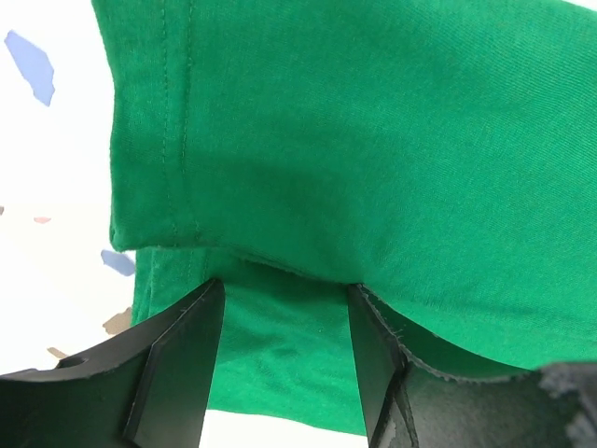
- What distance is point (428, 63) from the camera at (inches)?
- Maybe 4 in.
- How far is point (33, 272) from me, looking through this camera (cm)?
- Around 15 cm.
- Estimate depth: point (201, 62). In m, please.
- I'd estimate 0.10 m.
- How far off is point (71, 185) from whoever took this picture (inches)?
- Roughly 5 in.
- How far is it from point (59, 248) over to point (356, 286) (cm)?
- That's roughly 12 cm.
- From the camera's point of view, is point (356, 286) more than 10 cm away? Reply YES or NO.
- YES
